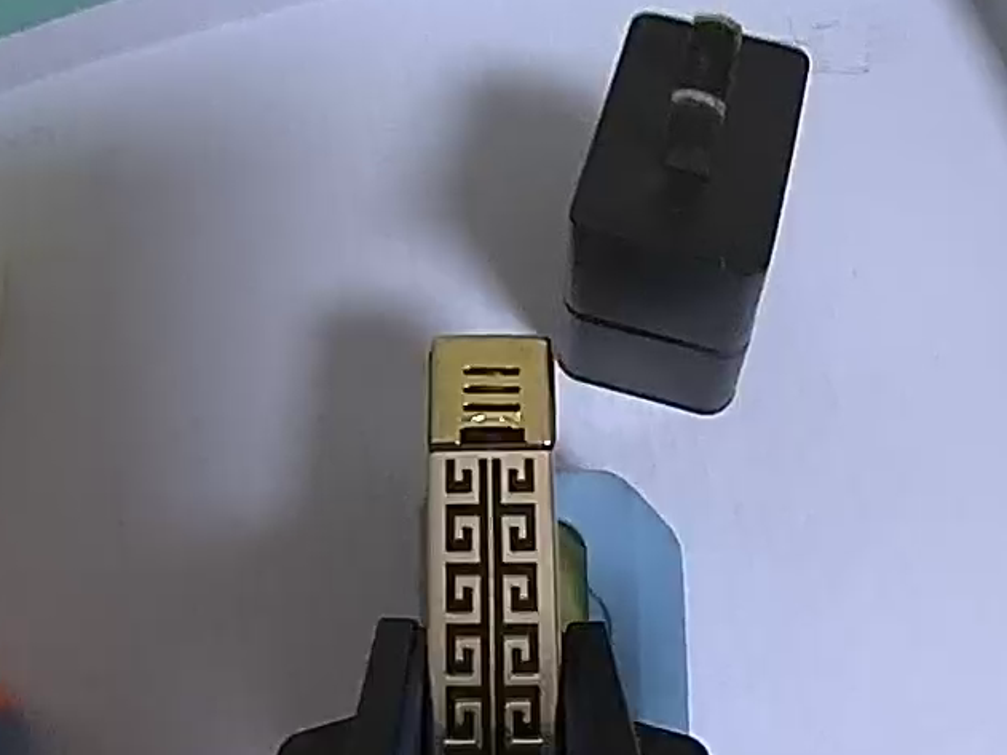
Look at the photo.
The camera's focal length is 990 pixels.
Of the two sideways gaps around the black charger, is the gap to the left border the larger one?
1) no
2) yes
2)

Moving the black charger away from the photo's centre by pulling: which side is the puller on, right or left?
1) right
2) left
1)

